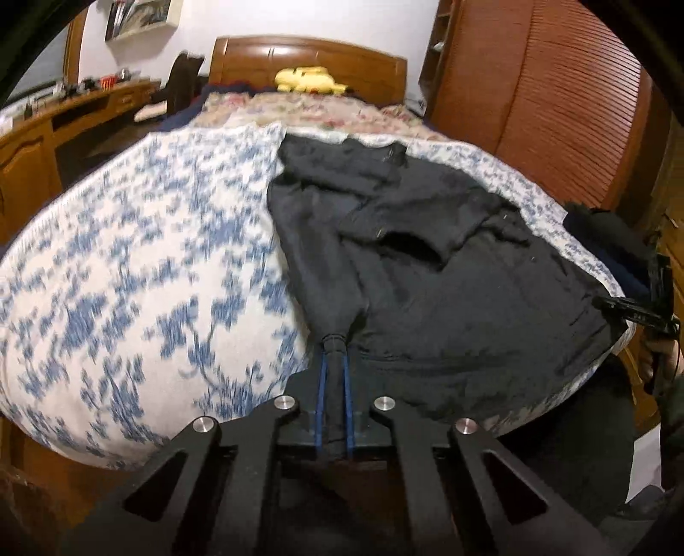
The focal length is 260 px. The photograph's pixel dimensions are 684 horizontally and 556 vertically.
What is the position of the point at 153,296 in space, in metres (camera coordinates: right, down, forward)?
(-0.151, 0.007, 0.181)

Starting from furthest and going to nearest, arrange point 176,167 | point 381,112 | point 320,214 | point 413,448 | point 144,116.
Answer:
point 381,112
point 144,116
point 176,167
point 320,214
point 413,448

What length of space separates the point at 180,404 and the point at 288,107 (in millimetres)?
1433

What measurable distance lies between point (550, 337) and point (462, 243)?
168 millimetres

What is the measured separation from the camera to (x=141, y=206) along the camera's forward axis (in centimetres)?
30.4

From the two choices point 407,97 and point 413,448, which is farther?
point 407,97

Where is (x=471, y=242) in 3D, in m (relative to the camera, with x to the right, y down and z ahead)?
(0.191, -0.063, 0.332)

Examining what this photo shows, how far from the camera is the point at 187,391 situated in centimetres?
13.5

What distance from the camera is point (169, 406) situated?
0.127 meters

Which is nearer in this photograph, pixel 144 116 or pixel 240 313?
pixel 240 313

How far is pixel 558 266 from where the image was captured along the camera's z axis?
0.327m

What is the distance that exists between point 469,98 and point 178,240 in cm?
170.7

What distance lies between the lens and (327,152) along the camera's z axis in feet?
1.594

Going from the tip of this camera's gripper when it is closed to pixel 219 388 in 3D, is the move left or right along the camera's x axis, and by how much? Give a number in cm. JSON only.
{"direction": "left", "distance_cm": 7.0}

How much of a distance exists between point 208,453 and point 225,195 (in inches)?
14.71

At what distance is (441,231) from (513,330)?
0.163m

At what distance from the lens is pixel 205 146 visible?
52.6 centimetres

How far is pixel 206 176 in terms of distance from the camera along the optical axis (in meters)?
0.396

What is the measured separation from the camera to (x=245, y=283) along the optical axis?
0.210 meters

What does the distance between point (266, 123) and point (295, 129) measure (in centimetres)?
13.8

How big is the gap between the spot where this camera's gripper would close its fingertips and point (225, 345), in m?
0.077

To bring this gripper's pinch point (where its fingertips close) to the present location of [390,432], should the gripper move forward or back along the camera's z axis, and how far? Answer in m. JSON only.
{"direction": "back", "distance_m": 0.062}

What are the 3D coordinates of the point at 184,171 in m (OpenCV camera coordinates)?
(-0.288, -0.221, 0.408)

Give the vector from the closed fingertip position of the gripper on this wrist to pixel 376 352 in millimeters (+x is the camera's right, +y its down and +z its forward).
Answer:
(26, 7, 35)

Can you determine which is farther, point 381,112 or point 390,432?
point 381,112

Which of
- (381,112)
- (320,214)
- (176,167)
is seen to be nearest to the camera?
(320,214)

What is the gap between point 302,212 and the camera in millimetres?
299
